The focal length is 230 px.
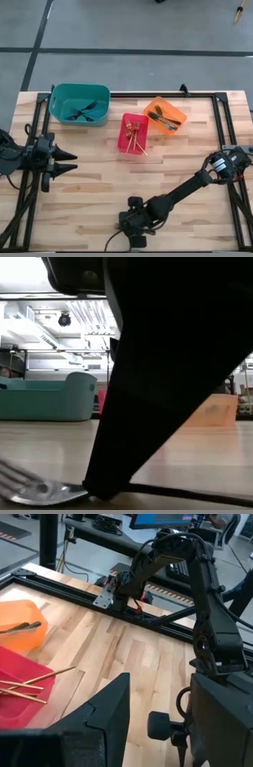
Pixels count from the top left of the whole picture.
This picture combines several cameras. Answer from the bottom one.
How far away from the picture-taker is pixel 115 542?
1049 mm

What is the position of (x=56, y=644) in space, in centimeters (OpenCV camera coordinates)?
(-18.6, 1.0, 62.1)

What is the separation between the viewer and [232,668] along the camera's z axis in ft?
1.197

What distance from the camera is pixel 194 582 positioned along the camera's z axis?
0.416 meters

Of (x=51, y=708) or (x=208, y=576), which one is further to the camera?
(x=51, y=708)

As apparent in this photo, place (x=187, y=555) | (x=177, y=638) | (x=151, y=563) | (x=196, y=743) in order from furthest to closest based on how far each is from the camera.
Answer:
1. (x=177, y=638)
2. (x=151, y=563)
3. (x=187, y=555)
4. (x=196, y=743)

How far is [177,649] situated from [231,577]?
4134 mm

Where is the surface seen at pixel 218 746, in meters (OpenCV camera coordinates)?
(0.031, 0.036, 0.075)

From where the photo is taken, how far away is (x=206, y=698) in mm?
83

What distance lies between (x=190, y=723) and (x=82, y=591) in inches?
24.52

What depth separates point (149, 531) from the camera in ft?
3.792

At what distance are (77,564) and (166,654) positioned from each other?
9.329 ft

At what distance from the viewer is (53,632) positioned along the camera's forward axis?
655 mm

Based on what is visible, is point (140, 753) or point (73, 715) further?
point (140, 753)

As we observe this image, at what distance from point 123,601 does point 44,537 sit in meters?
1.532

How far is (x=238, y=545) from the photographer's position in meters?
5.816

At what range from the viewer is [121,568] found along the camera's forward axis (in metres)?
3.450
